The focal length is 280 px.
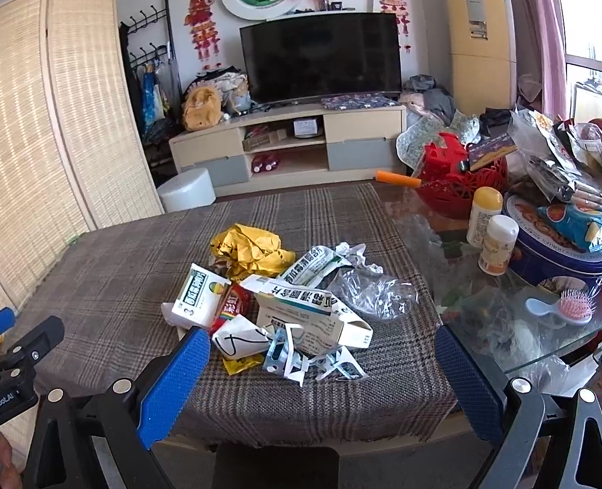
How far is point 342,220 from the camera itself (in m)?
0.540

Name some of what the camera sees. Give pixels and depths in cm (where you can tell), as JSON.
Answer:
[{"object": "torn white carton", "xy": [307, 314], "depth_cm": 30.0}, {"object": "red basket", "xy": [460, 181], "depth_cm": 41.6}, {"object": "glass table", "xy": [500, 316]}, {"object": "blue tin", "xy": [559, 257]}, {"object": "pink hairbrush", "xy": [574, 309]}, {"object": "crumpled yellow wrapper", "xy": [251, 248], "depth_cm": 38.7}]

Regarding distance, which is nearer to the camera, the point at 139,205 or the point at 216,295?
the point at 216,295

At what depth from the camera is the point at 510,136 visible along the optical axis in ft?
1.287

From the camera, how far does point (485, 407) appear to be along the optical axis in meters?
0.059

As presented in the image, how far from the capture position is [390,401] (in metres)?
0.237

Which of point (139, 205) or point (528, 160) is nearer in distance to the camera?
point (528, 160)

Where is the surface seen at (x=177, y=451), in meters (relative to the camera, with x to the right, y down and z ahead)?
(-0.319, 0.507, 0.495)

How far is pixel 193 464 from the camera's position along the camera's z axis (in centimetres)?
47.0

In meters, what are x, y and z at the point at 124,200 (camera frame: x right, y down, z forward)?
(-0.814, -0.203, 1.071)

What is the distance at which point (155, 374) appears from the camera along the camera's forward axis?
0.249 ft

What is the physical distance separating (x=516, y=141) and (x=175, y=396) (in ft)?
1.995

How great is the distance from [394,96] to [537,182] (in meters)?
1.693

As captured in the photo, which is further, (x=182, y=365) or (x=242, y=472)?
(x=242, y=472)

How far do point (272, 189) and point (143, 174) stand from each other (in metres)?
0.818

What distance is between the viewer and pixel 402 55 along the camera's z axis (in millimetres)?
1601

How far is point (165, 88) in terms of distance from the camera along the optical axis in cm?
171.5

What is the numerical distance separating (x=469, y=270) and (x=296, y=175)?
1.425 m
